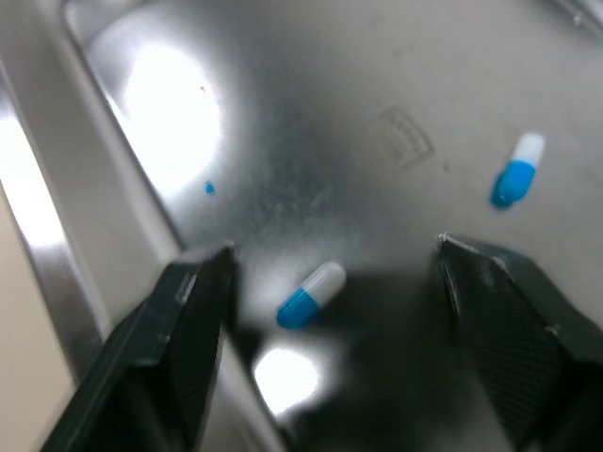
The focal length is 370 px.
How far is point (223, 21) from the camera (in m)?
0.134
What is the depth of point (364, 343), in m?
0.097
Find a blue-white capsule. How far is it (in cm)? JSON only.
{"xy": [311, 295], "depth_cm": 10.0}
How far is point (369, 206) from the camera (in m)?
0.108
